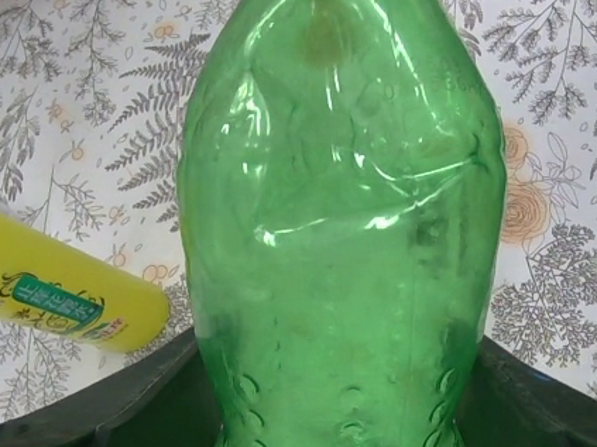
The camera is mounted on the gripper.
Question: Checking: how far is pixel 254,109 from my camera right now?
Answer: 8.9 cm

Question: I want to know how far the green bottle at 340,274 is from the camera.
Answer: 8.8 cm

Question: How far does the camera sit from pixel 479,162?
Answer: 9.0 cm

